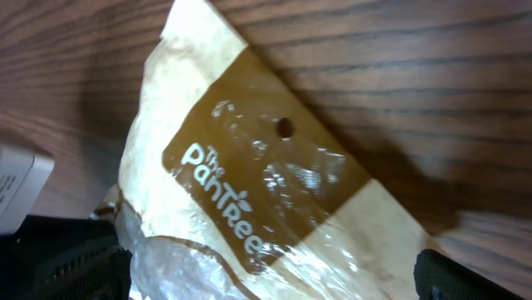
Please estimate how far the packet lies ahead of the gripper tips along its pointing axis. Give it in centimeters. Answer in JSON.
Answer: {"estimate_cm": 2.7}
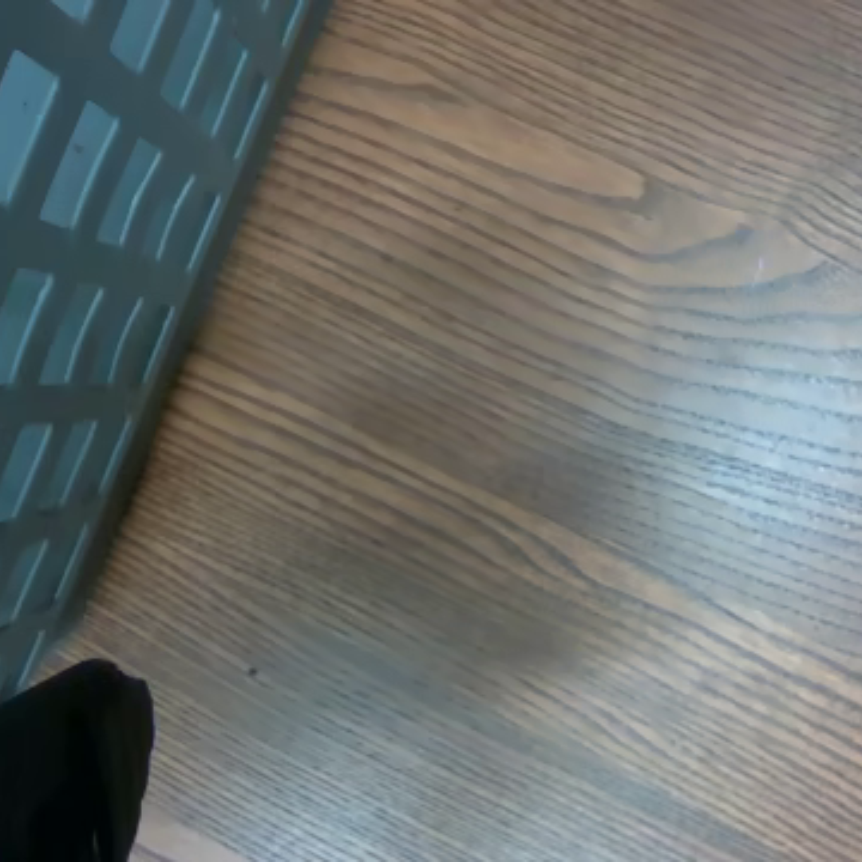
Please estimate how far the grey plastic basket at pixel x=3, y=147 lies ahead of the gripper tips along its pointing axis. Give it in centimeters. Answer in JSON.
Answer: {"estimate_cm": 7.5}
